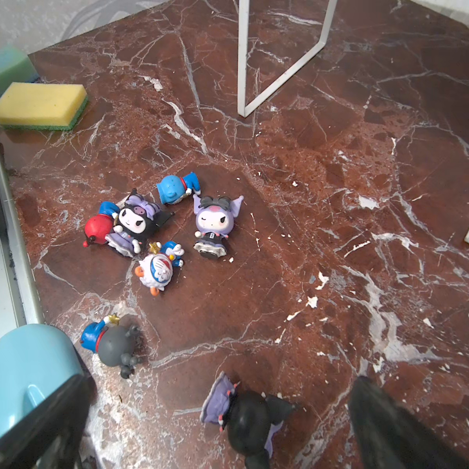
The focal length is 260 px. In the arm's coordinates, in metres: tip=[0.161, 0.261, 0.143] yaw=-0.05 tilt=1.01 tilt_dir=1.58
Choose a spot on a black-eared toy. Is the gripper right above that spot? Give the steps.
Black-eared toy: at (249, 418)
Where the gripper would land: (226, 395)
Error right in the picture ~ 0.017 m
Error up in the picture ~ -0.012 m
Picture right, in the arm's axes = (cos(yaw), sin(yaw)) = (cos(-0.05), sin(-0.05)) = (0.999, -0.050)
Picture up, in the arm's axes = (-sin(yaw), cos(yaw)) = (0.050, 0.999)
Move = error right * picture right + error up * picture up = 0.017 * (0.999, -0.050) + (-0.012) * (0.050, 0.999) = (0.016, -0.013) m
New position = tip + move = (0.161, 0.261) + (0.016, -0.013) = (0.177, 0.248) m
Distance to move = sqrt(0.016**2 + (-0.013)**2) = 0.021 m
Lined up (within 0.02 m)? 0.021 >= 0.02, so no
